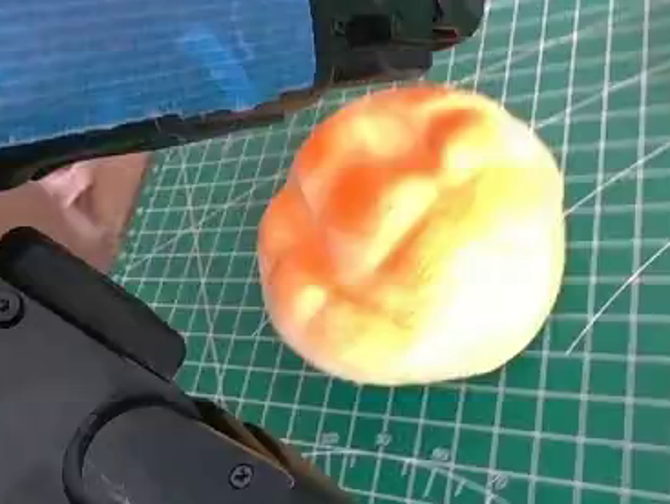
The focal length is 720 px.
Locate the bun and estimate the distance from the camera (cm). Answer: 413,234, 15.7 centimeters
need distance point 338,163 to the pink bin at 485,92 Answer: No pink bin in view, so I can't say.
